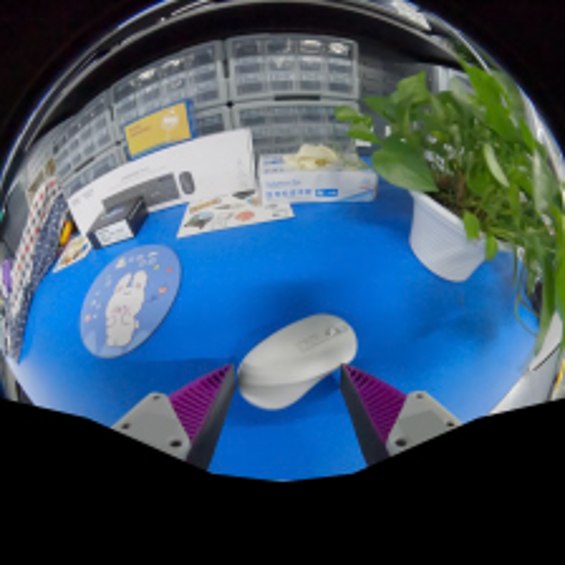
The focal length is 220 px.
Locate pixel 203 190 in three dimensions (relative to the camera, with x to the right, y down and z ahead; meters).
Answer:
(-0.169, -0.193, 0.417)

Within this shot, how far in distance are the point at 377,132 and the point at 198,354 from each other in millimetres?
735

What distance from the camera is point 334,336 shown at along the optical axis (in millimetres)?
195

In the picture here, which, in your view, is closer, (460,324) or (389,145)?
(389,145)

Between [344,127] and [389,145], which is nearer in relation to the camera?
[389,145]

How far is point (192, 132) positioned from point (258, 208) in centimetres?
20.8

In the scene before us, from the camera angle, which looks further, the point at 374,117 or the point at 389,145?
the point at 374,117

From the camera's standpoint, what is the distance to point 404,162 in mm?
182

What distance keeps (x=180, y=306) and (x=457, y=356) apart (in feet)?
1.136

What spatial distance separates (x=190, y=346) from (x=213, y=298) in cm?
6.7

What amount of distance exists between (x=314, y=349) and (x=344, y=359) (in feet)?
0.103

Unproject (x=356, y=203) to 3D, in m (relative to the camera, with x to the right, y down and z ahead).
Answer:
(0.142, -0.152, 0.391)

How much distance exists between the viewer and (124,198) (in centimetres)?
38.4

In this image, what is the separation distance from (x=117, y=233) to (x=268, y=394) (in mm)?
426

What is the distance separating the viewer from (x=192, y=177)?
391 mm

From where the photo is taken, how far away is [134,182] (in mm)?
365

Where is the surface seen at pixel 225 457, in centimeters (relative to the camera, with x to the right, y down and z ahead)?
(-5.2, 15.8, 14.4)

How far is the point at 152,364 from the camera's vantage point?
204 mm

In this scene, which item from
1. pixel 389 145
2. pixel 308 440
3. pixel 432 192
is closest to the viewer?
pixel 308 440

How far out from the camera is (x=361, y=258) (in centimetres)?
29.2

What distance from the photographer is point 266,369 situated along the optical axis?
0.580 ft

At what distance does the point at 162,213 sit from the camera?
0.421 metres

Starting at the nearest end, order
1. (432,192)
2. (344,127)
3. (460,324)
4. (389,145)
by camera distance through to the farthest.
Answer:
(389,145), (460,324), (432,192), (344,127)
